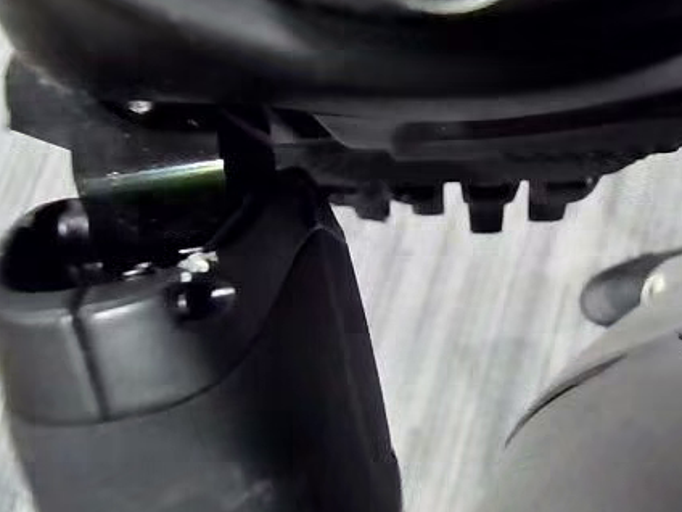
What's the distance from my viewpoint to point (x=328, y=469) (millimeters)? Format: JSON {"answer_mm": 65}
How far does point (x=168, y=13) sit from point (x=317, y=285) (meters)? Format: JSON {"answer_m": 0.036}
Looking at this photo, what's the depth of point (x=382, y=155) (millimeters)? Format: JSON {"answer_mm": 75}
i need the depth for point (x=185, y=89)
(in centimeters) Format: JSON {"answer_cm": 5.9}
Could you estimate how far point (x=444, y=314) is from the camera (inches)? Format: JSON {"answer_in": 22.3}
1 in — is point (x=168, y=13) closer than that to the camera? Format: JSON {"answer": false}
